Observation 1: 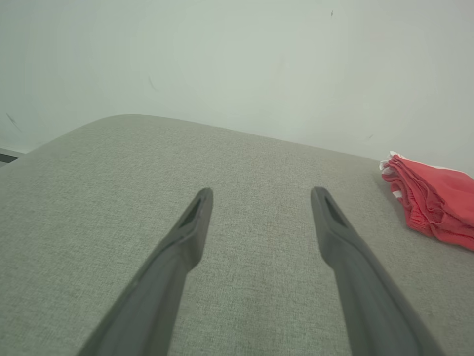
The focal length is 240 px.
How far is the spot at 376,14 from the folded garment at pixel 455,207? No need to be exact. ~46 cm
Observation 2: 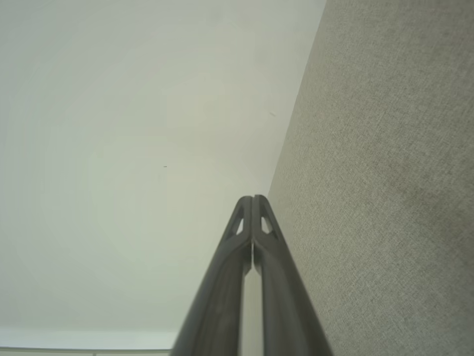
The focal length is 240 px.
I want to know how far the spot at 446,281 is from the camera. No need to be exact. ~12 cm
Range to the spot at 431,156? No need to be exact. ~14 cm
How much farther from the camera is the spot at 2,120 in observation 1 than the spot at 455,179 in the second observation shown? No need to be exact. 68 cm
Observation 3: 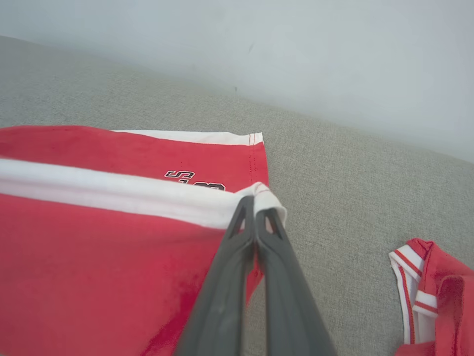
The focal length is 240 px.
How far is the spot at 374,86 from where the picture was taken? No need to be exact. ~39 cm
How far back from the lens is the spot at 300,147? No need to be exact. ~29 cm
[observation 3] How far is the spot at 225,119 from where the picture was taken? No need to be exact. ~32 cm
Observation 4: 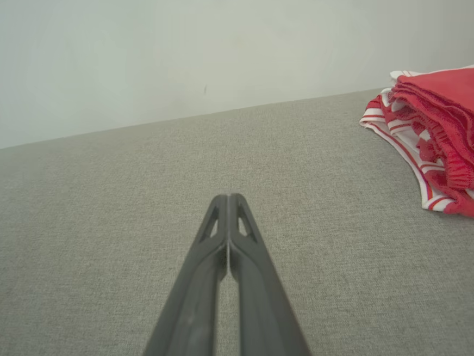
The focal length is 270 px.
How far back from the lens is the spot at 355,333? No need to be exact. ~15 cm
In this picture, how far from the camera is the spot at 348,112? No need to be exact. ~37 cm
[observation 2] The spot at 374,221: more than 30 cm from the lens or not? no
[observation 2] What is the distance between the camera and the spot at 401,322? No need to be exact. ~14 cm
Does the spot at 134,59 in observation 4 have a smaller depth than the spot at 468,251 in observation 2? no
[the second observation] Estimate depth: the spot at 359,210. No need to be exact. ~20 cm
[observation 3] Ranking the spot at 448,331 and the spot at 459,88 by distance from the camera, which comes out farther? the spot at 459,88
